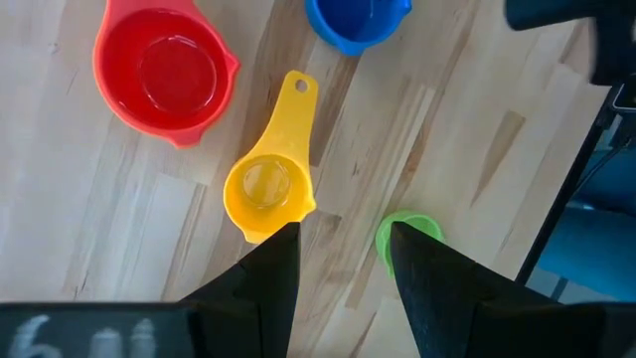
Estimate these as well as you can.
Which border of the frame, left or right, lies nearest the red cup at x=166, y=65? Left.
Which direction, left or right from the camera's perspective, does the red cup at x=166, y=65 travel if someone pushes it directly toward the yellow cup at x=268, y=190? Right.
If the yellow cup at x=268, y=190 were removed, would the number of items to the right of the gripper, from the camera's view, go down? No.
